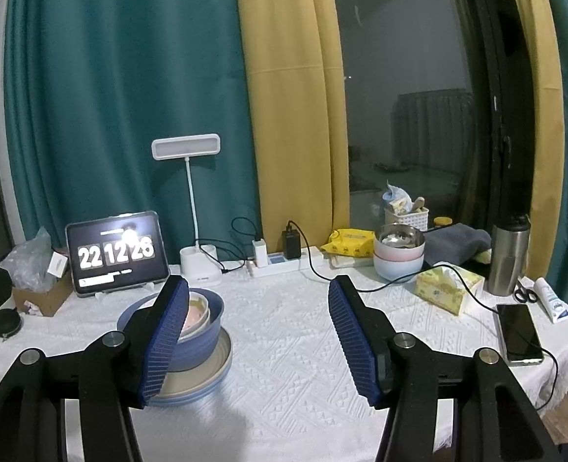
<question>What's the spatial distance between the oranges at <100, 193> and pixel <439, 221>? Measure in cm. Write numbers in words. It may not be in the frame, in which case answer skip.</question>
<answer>skip</answer>
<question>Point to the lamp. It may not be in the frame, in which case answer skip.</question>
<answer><198, 263></answer>
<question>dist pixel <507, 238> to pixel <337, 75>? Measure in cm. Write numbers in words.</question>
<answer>fifty-one centimetres</answer>
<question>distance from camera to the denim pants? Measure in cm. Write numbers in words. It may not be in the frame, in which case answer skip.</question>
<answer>skip</answer>
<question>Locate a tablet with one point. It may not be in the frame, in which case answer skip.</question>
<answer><117, 253></answer>
